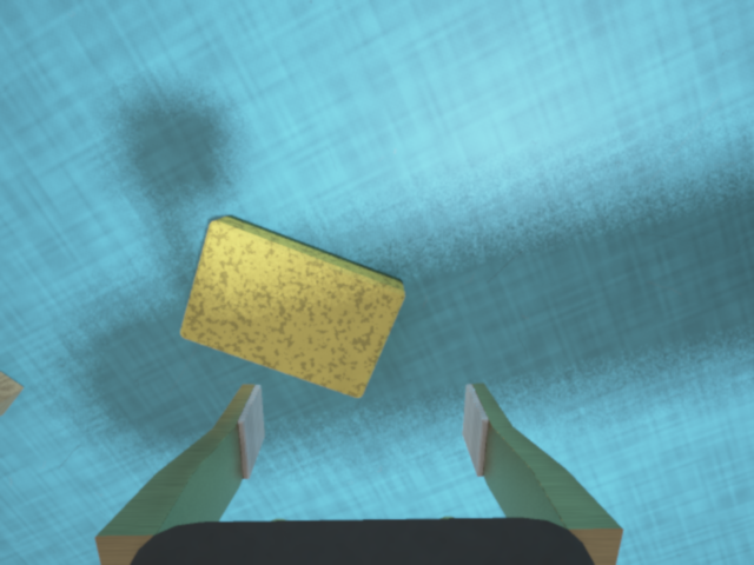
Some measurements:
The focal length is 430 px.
gripper aim correction toward the sponge at pixel 290,306 = left by 4.0 cm, then up by 1.6 cm
claw alignment to pixel 265,418 = left by 6.5 cm, then down by 7.0 cm
alignment offset from the gripper's centerline to pixel 438,58 = right by 3.9 cm, then up by 14.1 cm
gripper lateral delta to pixel 699,396 = right by 21.1 cm
end effector approach distance the sponge at pixel 290,306 = 7.4 cm
